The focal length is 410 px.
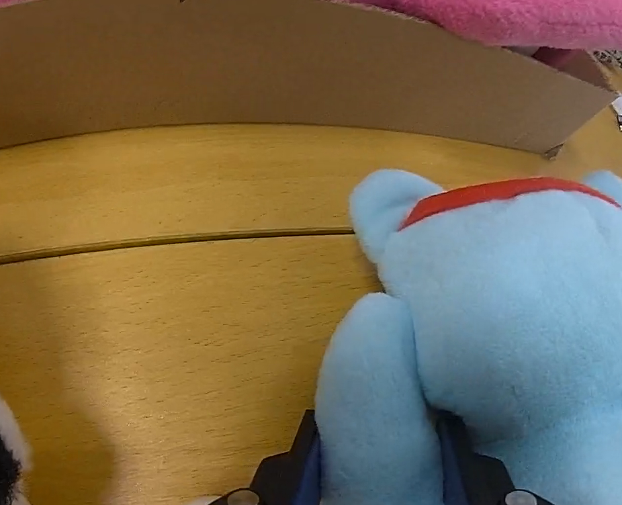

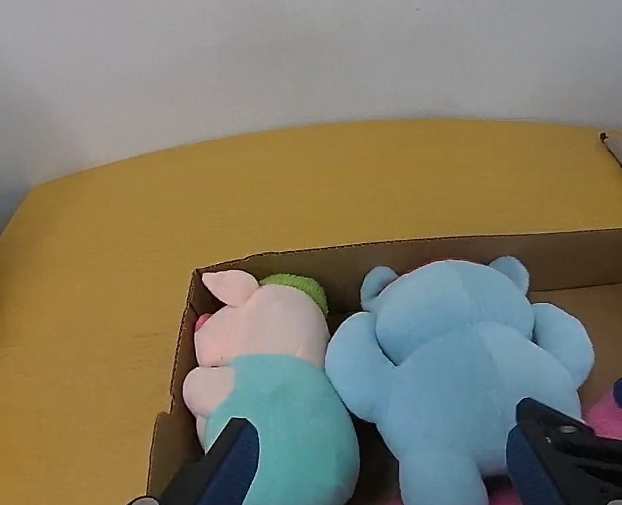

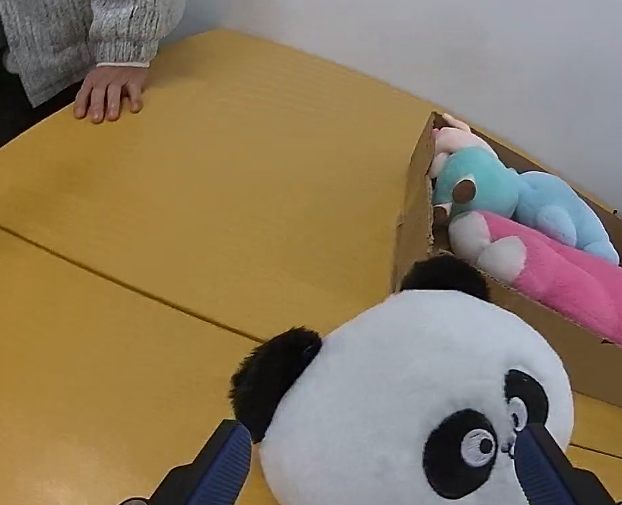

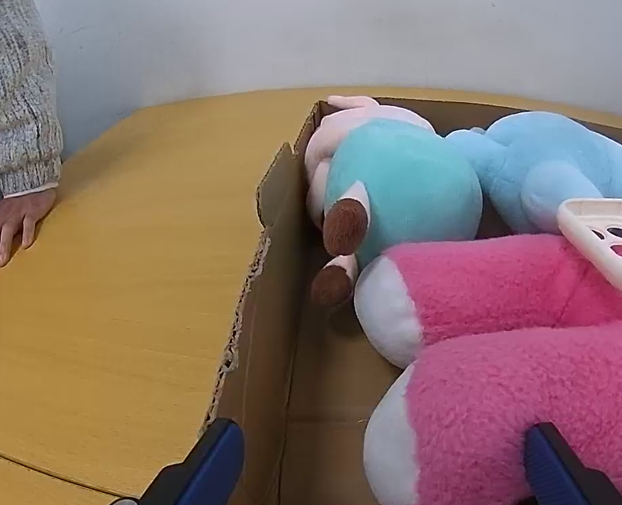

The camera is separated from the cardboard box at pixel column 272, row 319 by 18.4 cm.
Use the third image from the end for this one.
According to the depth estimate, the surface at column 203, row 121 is 62.1 cm from the camera.
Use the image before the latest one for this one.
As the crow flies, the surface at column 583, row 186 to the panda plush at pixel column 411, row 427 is 98.1 cm.
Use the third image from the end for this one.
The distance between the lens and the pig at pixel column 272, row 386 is 21.2 cm.
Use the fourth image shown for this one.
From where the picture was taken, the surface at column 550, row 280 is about 15.2 cm away.
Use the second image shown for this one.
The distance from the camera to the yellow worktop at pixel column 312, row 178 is 52.2 cm.
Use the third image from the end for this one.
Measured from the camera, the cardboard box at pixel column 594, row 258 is 31.4 cm away.
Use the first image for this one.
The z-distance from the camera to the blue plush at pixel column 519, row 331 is 9.6 cm.
